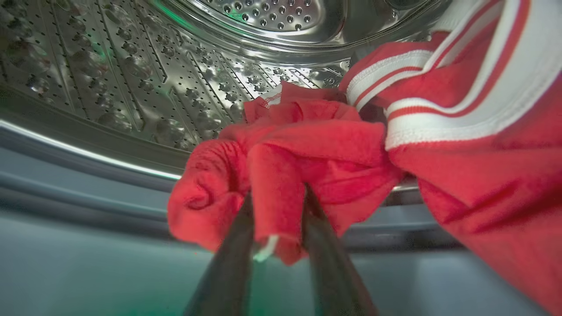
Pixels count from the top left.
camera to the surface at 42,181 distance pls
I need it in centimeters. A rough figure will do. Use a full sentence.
The estimated depth of the surface at 42,181 from the camera is 10 centimeters.
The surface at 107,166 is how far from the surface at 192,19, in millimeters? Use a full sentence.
The distance of the surface at 192,19 from the surface at 107,166 is about 299 millimeters.
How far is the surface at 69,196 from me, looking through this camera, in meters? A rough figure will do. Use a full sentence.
The z-distance from the camera to the surface at 69,196 is 0.11 meters.
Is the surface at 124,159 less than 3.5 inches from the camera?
No
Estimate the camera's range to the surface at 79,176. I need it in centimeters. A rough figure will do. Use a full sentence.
The surface at 79,176 sits 11 centimeters from the camera.
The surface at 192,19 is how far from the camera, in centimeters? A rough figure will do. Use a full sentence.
The z-distance from the camera to the surface at 192,19 is 31 centimeters.
